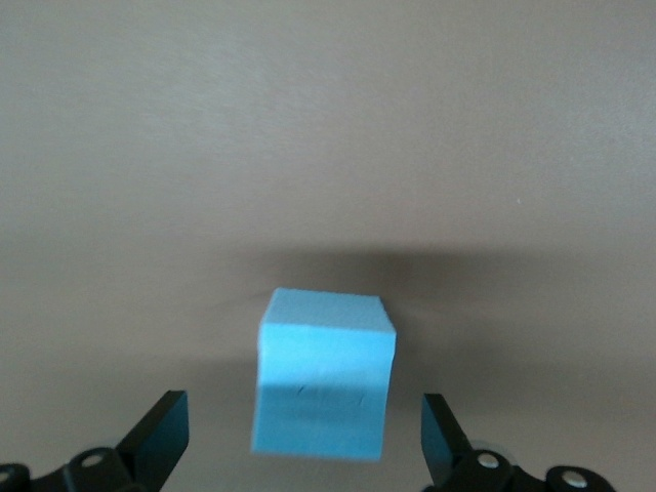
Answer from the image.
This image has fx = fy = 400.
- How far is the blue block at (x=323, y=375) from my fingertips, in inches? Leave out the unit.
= 0.7
